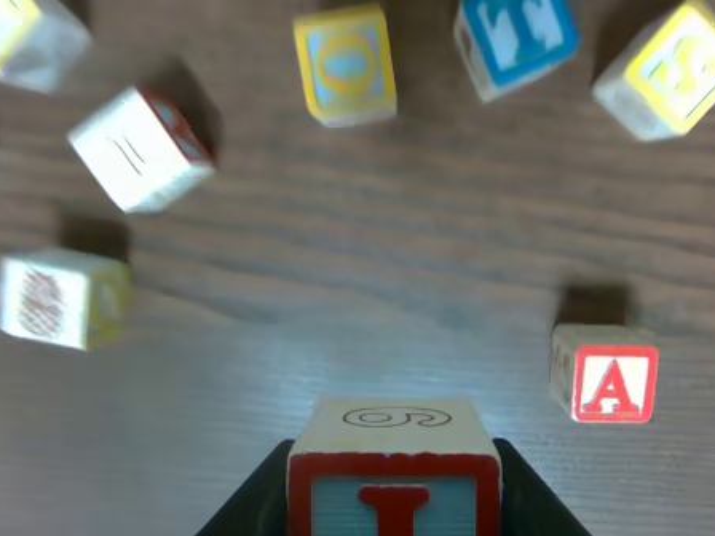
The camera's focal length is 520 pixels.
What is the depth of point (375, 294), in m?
0.213
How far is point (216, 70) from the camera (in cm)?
19.8
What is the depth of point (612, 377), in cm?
18.6
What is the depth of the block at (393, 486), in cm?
7.4
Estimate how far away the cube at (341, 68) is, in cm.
16.9
